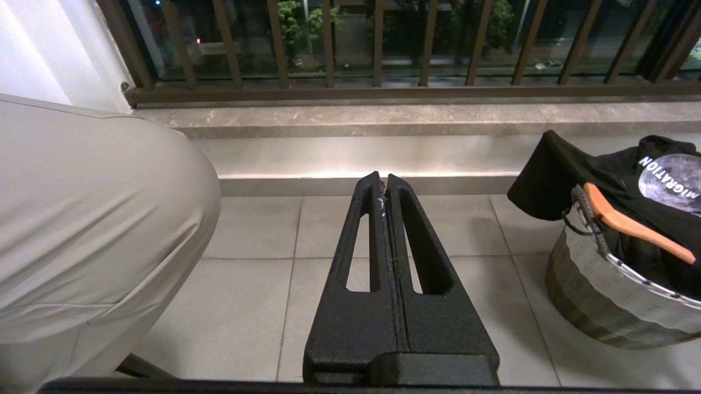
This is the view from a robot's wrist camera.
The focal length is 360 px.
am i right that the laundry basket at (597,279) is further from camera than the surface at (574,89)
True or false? False.
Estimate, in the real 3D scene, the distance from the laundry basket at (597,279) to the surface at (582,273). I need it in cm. It's about 3.7 cm.
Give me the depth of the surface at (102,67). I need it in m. Estimated at 0.898 m.
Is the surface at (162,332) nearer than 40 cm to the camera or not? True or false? False.
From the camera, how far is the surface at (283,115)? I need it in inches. 37.8 in.
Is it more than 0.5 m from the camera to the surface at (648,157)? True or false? True.
